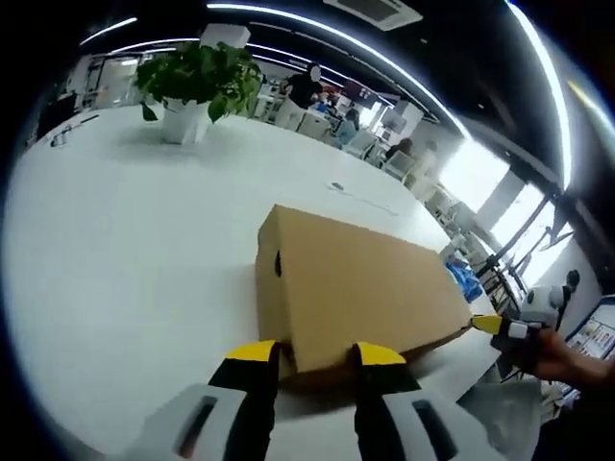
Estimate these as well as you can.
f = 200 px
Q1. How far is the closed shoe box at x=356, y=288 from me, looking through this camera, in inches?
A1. 5.9

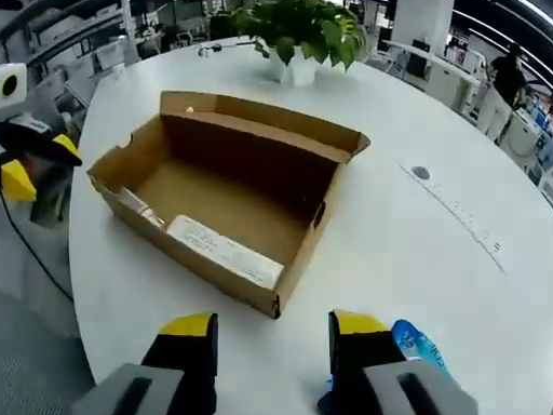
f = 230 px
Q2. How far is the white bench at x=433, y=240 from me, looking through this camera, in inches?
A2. 10.6

